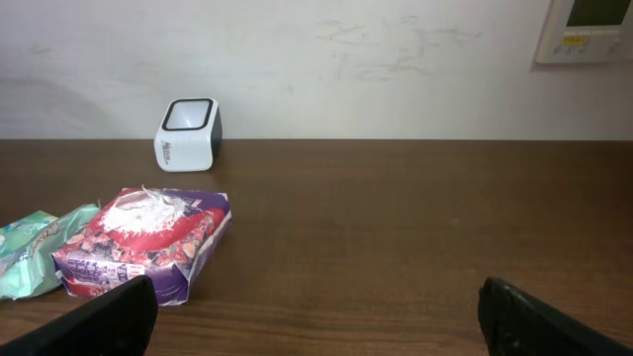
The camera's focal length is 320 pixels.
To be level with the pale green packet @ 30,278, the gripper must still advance 0.146 m.
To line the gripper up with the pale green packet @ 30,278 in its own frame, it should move 0.253 m to the left and 0.128 m down.
